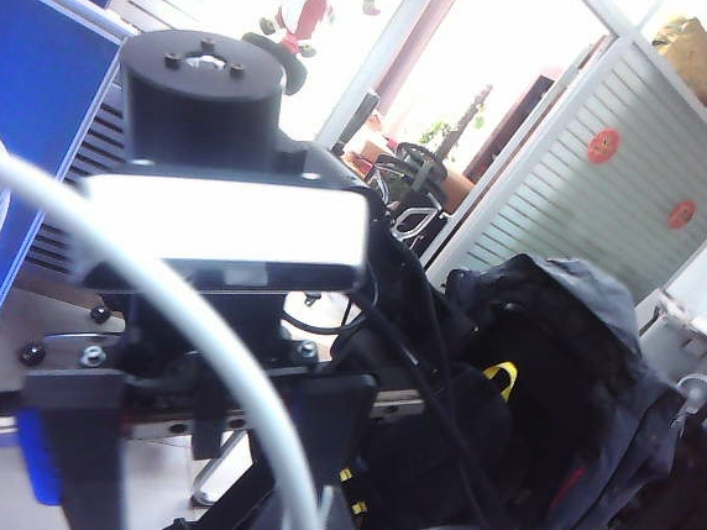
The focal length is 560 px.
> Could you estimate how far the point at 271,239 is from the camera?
Approximately 15.1 centimetres.
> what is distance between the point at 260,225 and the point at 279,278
Somewhere around 1.5 centimetres.
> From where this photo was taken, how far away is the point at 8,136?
Close to 67.5 centimetres.
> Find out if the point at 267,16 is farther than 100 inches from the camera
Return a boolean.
false
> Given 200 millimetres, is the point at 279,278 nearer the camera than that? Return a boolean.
true
